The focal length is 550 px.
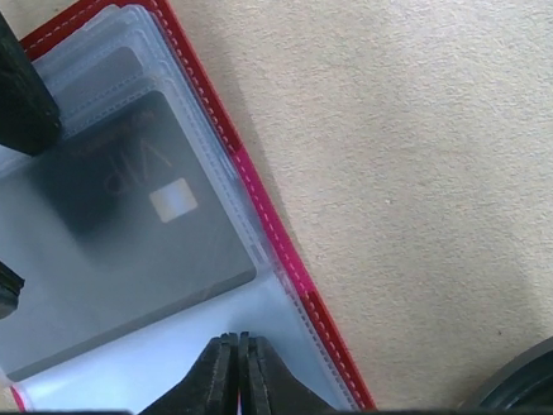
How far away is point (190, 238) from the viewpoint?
5.59 inches

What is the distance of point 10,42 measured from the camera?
4.65 inches

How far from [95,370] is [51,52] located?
3.58 inches

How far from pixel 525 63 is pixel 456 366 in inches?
3.09

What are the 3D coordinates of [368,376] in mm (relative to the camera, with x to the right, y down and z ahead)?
(25, 47, 151)

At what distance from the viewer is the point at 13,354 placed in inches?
6.09

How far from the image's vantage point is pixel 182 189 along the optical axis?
0.140m

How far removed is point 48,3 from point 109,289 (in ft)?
0.289

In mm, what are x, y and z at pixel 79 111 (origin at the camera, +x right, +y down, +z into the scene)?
(-52, -25, 142)

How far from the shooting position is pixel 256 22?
0.150m

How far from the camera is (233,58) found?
15.2cm

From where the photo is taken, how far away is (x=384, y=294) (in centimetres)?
14.9

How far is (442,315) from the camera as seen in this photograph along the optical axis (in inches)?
5.75

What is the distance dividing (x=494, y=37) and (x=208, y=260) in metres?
0.090

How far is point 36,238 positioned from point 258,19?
8.5cm

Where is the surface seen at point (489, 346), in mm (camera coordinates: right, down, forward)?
(55, 36, 144)

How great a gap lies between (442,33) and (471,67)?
0.037 ft

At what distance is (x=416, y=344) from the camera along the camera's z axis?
148 millimetres
